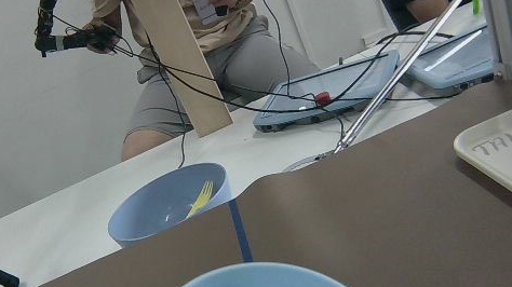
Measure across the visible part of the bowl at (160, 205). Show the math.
Physical span ≈ 19.5 cm
Edges: (108, 227), (226, 174)
Apparent span = √((226 − 108)² + (227 − 174)²) = 129 px
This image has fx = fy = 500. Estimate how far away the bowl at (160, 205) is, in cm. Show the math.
Depth = focal length × physical span / apparent span = 500 × 19.5 / 129 = 75.6 cm
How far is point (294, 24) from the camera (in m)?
2.444
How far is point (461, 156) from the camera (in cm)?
49.7
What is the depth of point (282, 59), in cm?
142.3
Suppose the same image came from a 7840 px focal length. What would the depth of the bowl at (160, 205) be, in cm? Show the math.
Depth = focal length × physical span / apparent span = 7840 × 19.5 / 129 = 1185.1 cm
